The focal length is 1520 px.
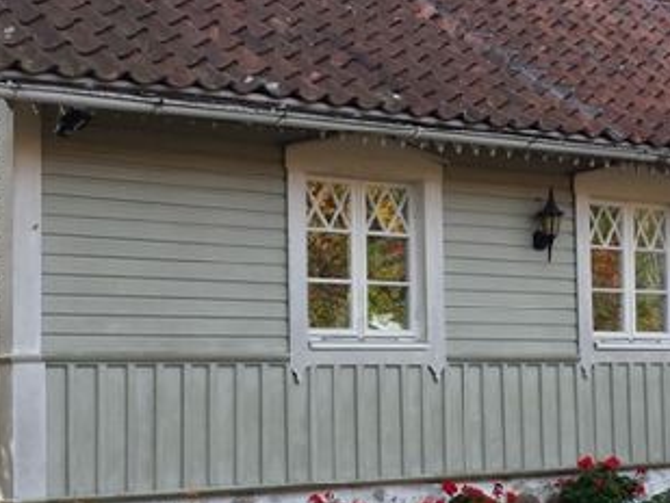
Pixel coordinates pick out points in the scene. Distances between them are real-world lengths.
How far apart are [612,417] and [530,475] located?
40.9 inches

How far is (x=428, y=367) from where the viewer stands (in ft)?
38.1

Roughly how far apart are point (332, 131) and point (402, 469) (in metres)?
2.65

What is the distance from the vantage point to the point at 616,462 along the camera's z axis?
40.6 ft

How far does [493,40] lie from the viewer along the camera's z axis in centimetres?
1325

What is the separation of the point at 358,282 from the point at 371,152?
98cm

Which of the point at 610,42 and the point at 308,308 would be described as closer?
the point at 308,308

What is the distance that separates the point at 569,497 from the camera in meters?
12.1

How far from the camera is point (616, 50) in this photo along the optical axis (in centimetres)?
1436

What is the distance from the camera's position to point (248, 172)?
35.7 feet

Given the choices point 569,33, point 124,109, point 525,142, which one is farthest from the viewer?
point 569,33

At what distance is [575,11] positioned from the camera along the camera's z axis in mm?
15004

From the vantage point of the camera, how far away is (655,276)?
44.1 ft

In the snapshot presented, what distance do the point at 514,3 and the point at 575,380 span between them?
3945mm

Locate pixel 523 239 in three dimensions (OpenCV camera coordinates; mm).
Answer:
(1525, -95, 12323)

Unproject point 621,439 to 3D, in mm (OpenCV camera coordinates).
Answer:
(2414, 1581, 12794)

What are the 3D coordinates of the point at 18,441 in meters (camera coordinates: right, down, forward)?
(-2.01, 1.20, 9.64)

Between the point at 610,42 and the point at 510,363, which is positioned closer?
the point at 510,363

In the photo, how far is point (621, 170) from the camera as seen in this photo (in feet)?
41.9

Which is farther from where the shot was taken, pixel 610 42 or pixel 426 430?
pixel 610 42

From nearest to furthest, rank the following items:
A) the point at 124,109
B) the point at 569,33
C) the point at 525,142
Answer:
the point at 124,109 < the point at 525,142 < the point at 569,33

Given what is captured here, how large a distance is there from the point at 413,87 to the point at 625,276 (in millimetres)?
2968

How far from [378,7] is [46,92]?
4226 millimetres
